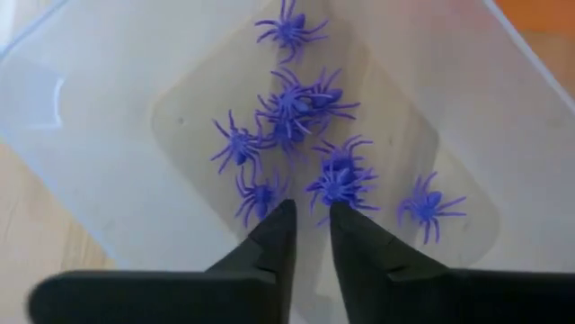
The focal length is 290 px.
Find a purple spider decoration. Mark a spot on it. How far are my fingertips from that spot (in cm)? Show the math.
Where the fingertips would meet: pixel (316, 215), depth: about 11.0 cm
Purple spider decoration: pixel (243, 148), depth: about 14.3 cm
Forward = object depth - fingertip depth = 14.3 - 11.0 = 3.3 cm
Right of the fingertips: about -3.3 cm
Down from the fingertips: about -2.7 cm
Straight-line distance = sqrt(forward^2 + right^2 + down^2) = sqrt(3.3^2 + (-3.3)^2 + (-2.7)^2) = 5.4 cm
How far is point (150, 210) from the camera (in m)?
0.146
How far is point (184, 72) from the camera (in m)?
0.143
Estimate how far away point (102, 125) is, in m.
0.145
